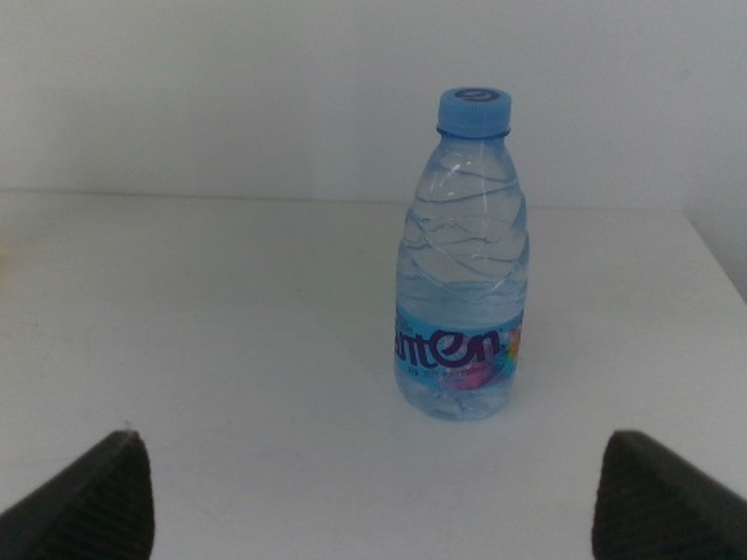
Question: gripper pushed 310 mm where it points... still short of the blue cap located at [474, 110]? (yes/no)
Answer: no

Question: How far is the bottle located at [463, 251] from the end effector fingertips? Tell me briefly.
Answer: roughly 231 mm

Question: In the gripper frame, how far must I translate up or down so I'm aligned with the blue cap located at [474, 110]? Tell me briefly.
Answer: That's 38 mm up, gripper frame.

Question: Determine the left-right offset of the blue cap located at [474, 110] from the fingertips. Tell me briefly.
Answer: For the blue cap located at [474, 110]: 52 mm right.

